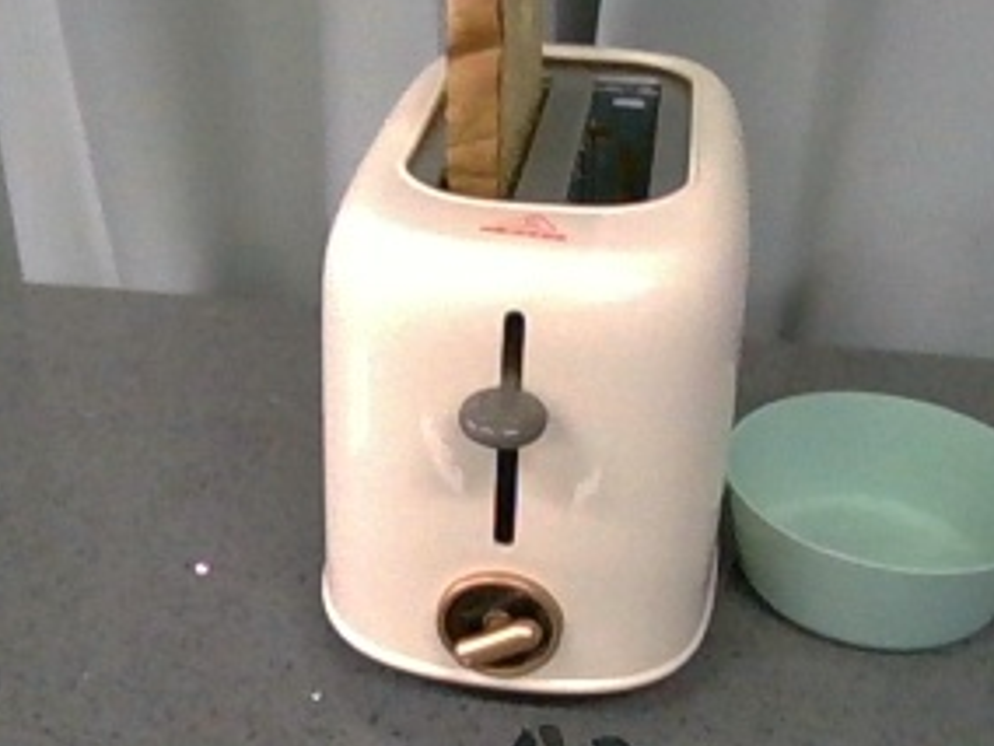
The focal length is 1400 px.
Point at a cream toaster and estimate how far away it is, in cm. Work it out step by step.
Position in the image: (526, 348)
Endpoints: (325, 352), (733, 384)
Apparent size = sqrt((733 - 325)**2 + (384 - 352)**2) = 409 px
Actual size ~ 12.1 cm
Depth = focal length * actual size / apparent size = 1400 * 12.1 / 409 = 41.4 cm
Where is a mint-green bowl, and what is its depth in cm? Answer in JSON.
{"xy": [894, 520], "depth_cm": 55.7}
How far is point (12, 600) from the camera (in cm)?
51.6
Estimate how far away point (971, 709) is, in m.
0.47
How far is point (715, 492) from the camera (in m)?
0.44
